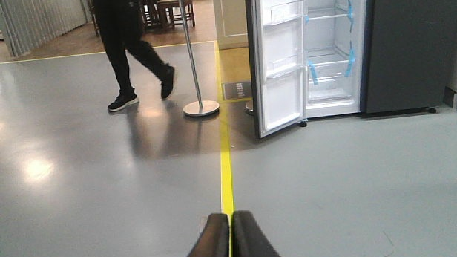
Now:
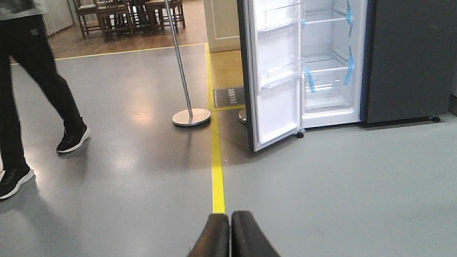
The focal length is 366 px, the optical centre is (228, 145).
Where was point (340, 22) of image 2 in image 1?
[342, 18]
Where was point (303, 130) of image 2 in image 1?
[306, 119]
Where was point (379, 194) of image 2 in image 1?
[374, 175]
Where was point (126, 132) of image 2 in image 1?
[140, 121]
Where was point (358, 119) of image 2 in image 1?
[358, 110]
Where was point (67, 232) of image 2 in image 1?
[89, 206]
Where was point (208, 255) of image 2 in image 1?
on the gripper
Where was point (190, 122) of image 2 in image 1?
[200, 112]
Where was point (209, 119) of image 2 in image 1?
[218, 110]
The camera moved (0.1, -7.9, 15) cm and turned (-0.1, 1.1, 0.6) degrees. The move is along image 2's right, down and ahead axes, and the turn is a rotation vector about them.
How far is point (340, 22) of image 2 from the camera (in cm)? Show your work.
Match in image 1: (342, 18)
Lens distortion: small
Corrected for the turn = (342, 18) rotated by (0.1, -1.1, -0.6) degrees = (333, 17)
Disparity in x = 333 - 340 = -7 px, too small to triangulate
Depth ~ 218.1 cm
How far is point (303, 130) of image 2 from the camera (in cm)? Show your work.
Match in image 1: (306, 119)
Lens distortion: small
Corrected for the turn = (306, 119) rotated by (0.1, -1.1, -0.6) degrees = (298, 118)
Disparity in y = 118 - 130 = -12 px
Pixels from centre = 118 - 145 = -27 px
Depth = (focal length * move down - pixels from centre * move ahead) / disparity = (366 * (-7.9) - (-27) * 15) / (-12) = (-2891.4 - (-405)) / (-12) = -2486.4 / (-12) = 207.2 cm
